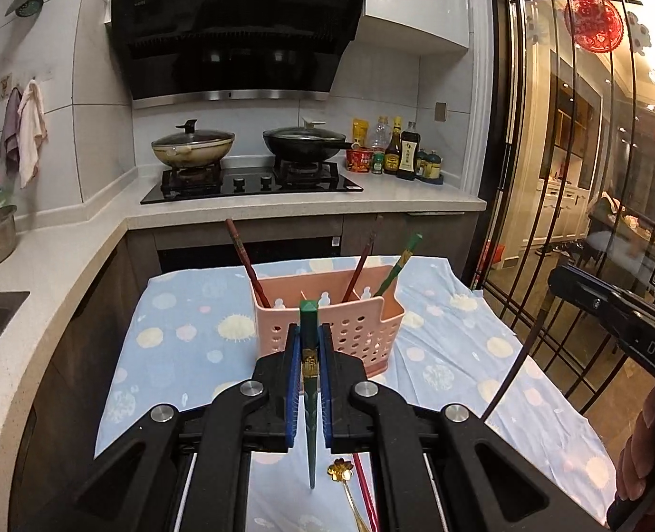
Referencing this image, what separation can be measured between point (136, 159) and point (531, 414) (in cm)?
157.8

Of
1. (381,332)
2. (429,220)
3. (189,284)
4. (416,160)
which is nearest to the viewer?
(381,332)

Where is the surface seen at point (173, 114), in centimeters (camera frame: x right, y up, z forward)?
(-67.3, 66.8, 104.0)

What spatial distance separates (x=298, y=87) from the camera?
1.110m

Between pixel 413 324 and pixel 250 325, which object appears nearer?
pixel 250 325

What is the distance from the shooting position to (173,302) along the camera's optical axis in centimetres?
47.8

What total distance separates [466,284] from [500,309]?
215 millimetres

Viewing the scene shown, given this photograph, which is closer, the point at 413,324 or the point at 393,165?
the point at 413,324

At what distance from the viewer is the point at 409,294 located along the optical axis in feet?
1.896

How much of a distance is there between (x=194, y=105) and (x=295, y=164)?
1.848 ft

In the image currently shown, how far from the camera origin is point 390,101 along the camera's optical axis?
1330 mm

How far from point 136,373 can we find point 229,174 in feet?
3.063

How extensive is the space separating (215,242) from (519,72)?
1.269 meters

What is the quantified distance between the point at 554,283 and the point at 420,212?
0.895 metres

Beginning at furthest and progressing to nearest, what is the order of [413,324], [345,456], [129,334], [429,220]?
[429,220]
[413,324]
[129,334]
[345,456]

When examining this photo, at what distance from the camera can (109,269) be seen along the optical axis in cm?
57.9

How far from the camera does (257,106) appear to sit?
3.774 feet

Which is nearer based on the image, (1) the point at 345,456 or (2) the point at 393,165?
(1) the point at 345,456

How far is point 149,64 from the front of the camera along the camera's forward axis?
78.0 centimetres

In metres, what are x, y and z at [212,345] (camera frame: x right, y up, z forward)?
(-0.172, -0.122, 0.406)

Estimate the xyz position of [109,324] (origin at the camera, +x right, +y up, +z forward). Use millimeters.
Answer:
(-521, -147, 551)

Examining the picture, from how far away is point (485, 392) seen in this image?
36.1 centimetres

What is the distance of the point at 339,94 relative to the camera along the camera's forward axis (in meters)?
1.242
